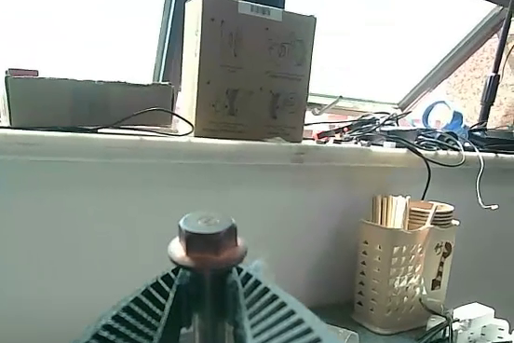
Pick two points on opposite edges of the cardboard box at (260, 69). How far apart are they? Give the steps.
Real span: about 19.0 cm
Endpoints: (182, 63), (309, 74)
Span in pixels = sqrt((309 - 182)^2 + (74 - 63)^2) = 127 px
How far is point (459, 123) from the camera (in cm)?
90.3
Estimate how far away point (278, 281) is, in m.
0.641
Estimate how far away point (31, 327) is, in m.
0.474
